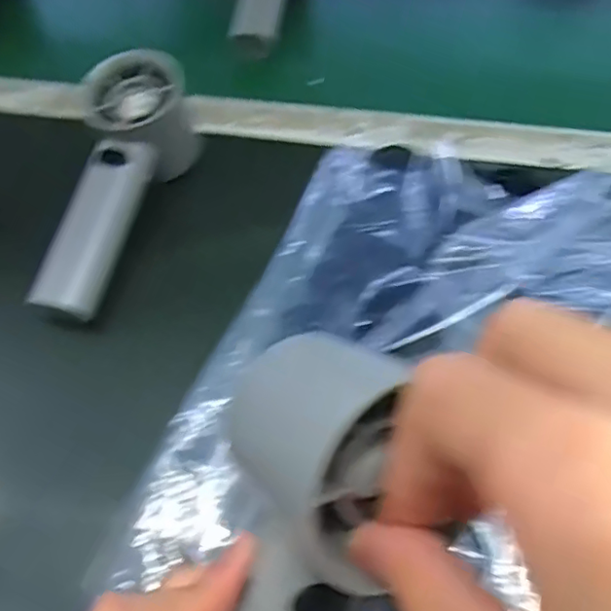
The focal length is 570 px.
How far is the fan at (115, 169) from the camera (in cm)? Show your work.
Opposite edges: (158, 50), (86, 322)
True size ~ 16.3 cm
Size in the image = sqrt((158 - 86)**2 + (322 - 50)**2) = 281 px
Distance = focal length * true size / size in the image = 570 * 16.3 / 281 = 33.1 cm
